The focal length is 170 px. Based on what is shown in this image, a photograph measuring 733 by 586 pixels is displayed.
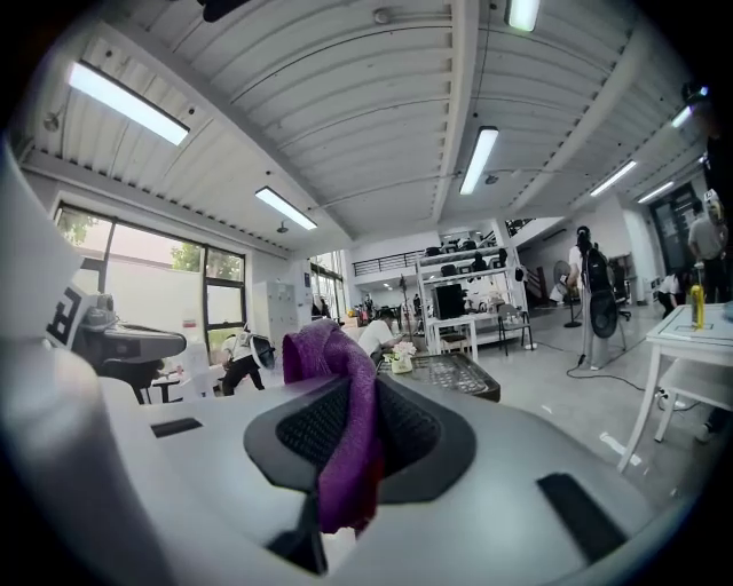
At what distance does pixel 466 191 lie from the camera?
2.137 meters

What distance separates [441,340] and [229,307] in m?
4.067

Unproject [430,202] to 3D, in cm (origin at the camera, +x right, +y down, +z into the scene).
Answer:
(128.1, -174.3, 306.5)

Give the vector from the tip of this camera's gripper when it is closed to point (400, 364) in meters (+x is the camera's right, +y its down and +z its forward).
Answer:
(0.224, 0.396, 0.892)

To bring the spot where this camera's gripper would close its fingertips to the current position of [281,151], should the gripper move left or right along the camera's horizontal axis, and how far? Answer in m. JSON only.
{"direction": "left", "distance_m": 0.948}

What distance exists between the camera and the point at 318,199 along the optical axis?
2.474 metres

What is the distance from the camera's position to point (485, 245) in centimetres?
312.6

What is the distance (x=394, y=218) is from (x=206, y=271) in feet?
12.935

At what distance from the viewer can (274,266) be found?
406.4 centimetres

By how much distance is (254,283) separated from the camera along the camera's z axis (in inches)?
134.16

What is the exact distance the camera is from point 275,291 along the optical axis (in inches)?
135.04

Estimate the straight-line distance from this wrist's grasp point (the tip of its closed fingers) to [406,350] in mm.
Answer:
953

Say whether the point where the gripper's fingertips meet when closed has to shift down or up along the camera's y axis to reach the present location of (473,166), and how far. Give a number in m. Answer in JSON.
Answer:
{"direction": "up", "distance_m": 1.547}

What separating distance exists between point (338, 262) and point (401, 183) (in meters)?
3.302

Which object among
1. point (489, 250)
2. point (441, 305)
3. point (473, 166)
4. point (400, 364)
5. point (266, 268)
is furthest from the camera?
point (266, 268)

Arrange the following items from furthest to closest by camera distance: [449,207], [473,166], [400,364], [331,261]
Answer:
[331,261] > [449,207] > [473,166] > [400,364]

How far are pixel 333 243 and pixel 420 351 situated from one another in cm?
325.1

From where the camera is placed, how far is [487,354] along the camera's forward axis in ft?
8.426

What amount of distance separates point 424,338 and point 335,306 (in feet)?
9.051

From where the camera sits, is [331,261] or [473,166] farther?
[331,261]

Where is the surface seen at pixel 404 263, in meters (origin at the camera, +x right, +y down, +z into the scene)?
(1.210, -0.815, 5.104)

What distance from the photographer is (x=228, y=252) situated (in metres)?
3.074

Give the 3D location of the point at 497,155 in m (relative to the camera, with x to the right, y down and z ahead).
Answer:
(1.916, -1.960, 1.744)

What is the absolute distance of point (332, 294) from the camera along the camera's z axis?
203.39 inches

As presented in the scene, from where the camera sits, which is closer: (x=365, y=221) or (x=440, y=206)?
(x=440, y=206)

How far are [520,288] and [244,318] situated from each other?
5718 millimetres
